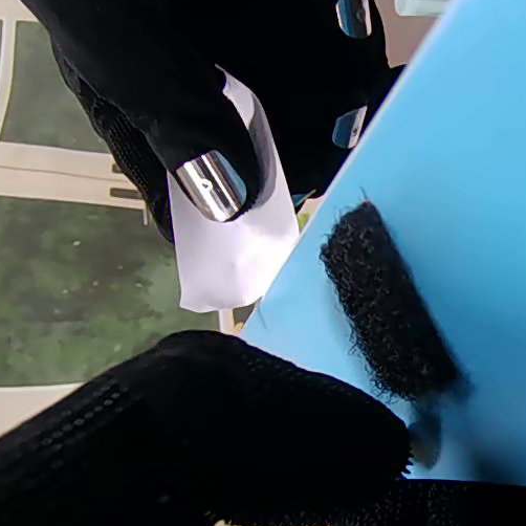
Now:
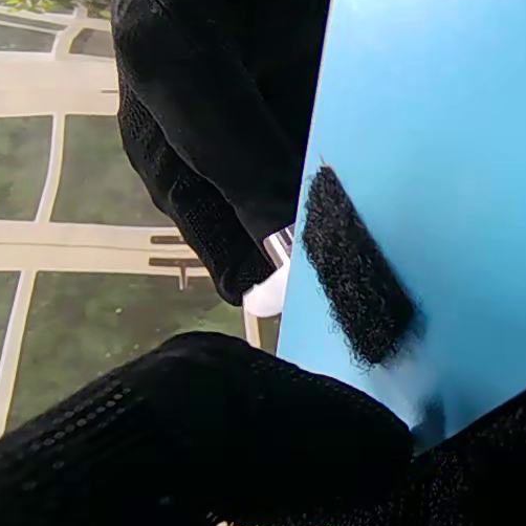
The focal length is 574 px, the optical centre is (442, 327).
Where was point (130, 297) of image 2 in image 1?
[89, 229]
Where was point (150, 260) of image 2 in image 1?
[111, 190]
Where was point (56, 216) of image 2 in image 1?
[6, 135]
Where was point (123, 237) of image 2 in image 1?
[81, 163]
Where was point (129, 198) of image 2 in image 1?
[88, 120]
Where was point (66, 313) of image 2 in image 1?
[18, 243]
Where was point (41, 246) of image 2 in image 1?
out of view
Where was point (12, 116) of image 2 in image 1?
out of view
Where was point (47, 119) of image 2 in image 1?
out of view
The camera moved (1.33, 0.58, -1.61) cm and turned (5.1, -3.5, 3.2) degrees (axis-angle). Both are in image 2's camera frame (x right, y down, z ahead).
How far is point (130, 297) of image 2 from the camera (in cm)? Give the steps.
In image 1: (89, 229)
Lens distortion: small
Without the rotation = (89, 229) rotated by (-5.1, 3.5, -3.2) degrees = (135, 301)
Parallax in x = 135 - 130 = 5 px, too small to triangulate
Estimated depth ≈ 58.2 cm
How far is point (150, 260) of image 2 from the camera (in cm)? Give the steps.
In image 1: (111, 190)
Lens distortion: small
Without the rotation = (111, 190) rotated by (-5.1, 3.5, -3.2) degrees = (155, 263)
Parallax in x = 155 - 150 = 5 px, too small to triangulate
Estimated depth ≈ 62.7 cm
